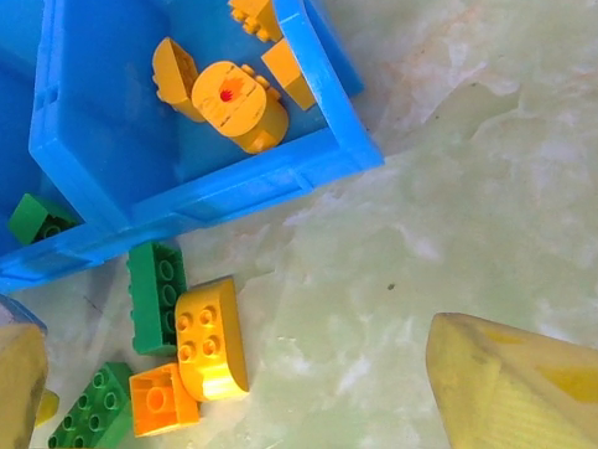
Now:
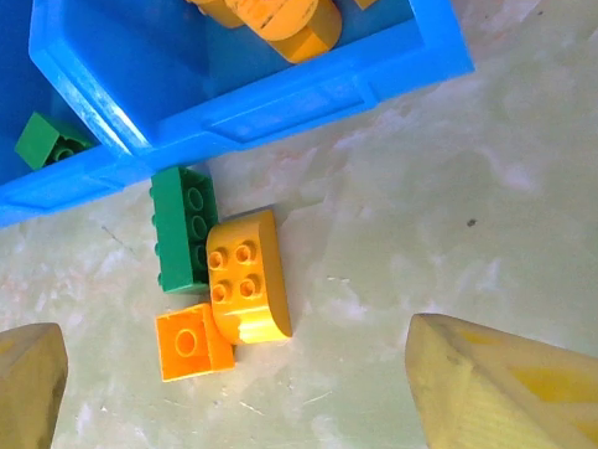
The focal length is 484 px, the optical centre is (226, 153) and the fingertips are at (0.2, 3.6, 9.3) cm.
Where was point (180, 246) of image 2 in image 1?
[152, 312]
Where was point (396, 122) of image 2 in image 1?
[331, 203]
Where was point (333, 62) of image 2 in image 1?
[273, 158]
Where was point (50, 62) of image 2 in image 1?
[45, 156]
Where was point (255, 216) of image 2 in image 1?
[218, 284]
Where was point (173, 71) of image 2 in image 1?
[148, 160]
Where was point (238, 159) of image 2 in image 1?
[203, 235]
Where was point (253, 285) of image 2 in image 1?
[214, 345]
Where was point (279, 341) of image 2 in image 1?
[237, 396]
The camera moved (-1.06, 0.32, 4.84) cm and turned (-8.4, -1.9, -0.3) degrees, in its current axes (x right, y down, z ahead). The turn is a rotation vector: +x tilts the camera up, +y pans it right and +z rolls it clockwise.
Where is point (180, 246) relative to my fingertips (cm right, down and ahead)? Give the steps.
Same point in image 1: (152, 312)
Lens distortion: small
With the camera's turn undone = (152, 312) rotated by (8.4, 1.9, 0.3) degrees = (170, 236)
Disparity in x = 170 - 180 = -10 px
Pixels from centre = 170 - 226 = -56 px
Depth = (focal length · move right - pixels from centre · move ahead) / disparity = (484 · (-1.06) - (-56) · 4.84) / (-10) = (-513.04 - (-271.04)) / (-10) = -242 / (-10) = 24.2 cm
Right of the camera = (x - centre x) · depth / focal length = (180 - 226) · 24.2 / 484 = -2.3 cm
Down from the camera = (y - centre y) · depth / focal length = (246 - 153) · 24.2 / 484 = 4.6 cm
From the fingertips = (right, down, depth) - fingertips = (-2.3, 4.6, 24.2) - (0.2, 3.6, 9.3) = (-2.5, 1.0, 14.9) cm
Between the fingers? no
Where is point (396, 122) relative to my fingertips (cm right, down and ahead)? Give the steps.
Same point in image 1: (331, 203)
Lens distortion: small
With the camera's turn undone = (331, 203) rotated by (8.4, 1.9, 0.3) degrees = (347, 133)
Disparity in x = 347 - 396 = -49 px
Pixels from centre = 347 - 226 = 121 px
Depth = (focal length · move right - pixels from centre · move ahead) / disparity = (484 · (-1.06) - 121 · 4.84) / (-49) = (-513.04 - 585.64) / (-49) = -1098.68 / (-49) = 22.4 cm
Right of the camera = (x - centre x) · depth / focal length = (396 - 226) · 22.4 / 484 = 7.9 cm
Down from the camera = (y - centre y) · depth / focal length = (122 - 153) · 22.4 / 484 = -1.4 cm
From the fingertips = (right, down, depth) - fingertips = (7.9, -1.4, 22.4) - (0.2, 3.6, 9.3) = (7.7, -5.0, 13.1) cm
Between the fingers? no
